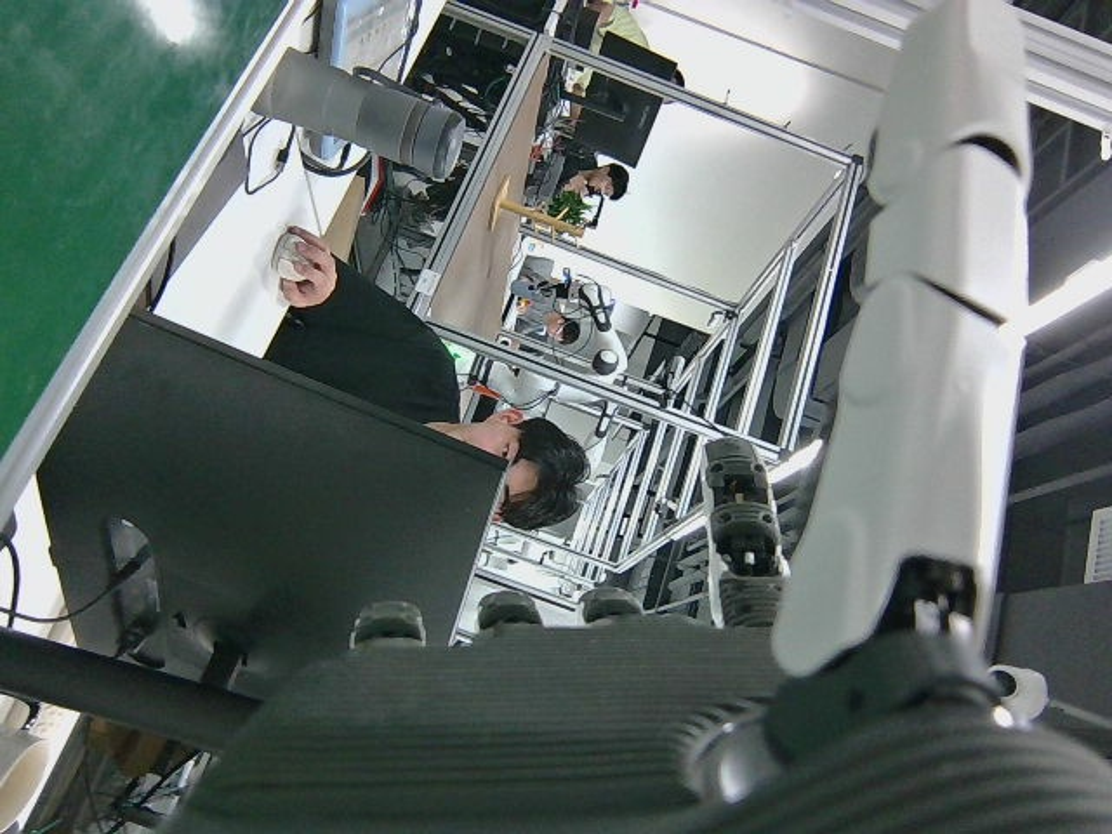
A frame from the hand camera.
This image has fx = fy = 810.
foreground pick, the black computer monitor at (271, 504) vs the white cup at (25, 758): The black computer monitor
